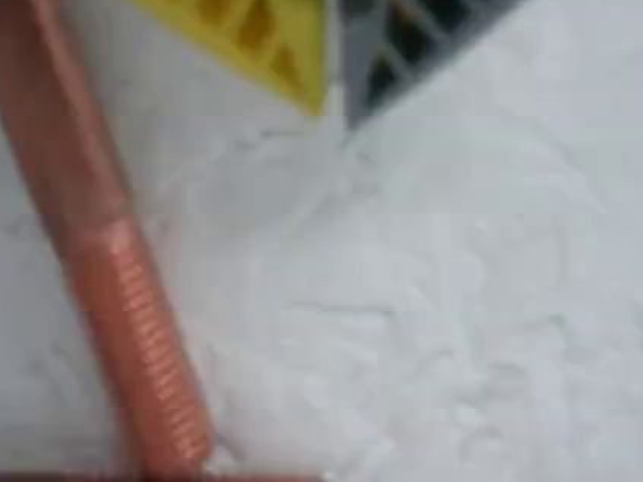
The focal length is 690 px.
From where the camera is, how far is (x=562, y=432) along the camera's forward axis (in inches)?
5.45

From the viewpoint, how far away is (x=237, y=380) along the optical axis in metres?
0.139

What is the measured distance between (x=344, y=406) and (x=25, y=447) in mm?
65

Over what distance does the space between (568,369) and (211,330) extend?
0.072 m

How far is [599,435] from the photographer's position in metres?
0.138

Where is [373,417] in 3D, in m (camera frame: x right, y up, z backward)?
(0.010, -0.035, -0.139)

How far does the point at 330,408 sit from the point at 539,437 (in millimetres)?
42

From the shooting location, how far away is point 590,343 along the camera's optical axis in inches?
5.45

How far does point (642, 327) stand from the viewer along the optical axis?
0.138 meters

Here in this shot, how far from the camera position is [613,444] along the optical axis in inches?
5.44

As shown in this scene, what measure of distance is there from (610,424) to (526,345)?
23mm

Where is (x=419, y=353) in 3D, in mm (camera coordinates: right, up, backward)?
(20, -22, -139)

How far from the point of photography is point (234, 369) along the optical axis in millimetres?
139

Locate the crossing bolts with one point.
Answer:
[71, 202]

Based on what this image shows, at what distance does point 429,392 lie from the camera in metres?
0.139
